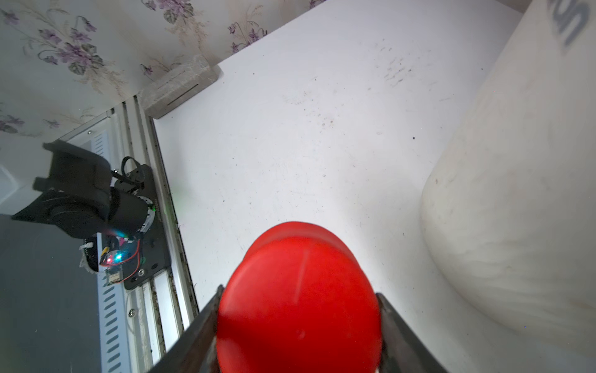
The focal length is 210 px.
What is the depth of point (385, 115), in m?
0.35
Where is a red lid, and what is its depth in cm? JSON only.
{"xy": [299, 319], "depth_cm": 7.6}
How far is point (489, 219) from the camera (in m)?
0.14
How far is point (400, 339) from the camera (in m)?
0.07
